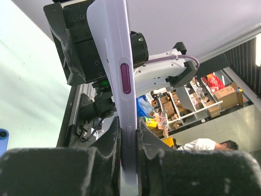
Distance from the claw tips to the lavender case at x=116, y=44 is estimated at 7.7 cm.
